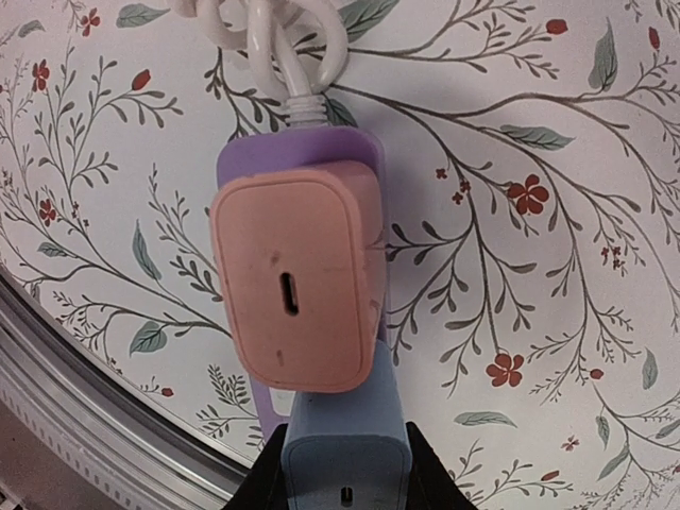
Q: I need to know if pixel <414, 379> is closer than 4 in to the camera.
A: No
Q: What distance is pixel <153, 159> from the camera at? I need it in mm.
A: 137 mm
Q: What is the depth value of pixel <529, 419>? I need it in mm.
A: 143 mm
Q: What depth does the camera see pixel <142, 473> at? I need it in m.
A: 0.201 m
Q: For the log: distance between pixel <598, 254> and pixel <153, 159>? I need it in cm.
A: 18.8 cm
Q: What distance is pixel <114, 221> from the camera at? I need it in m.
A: 0.148 m
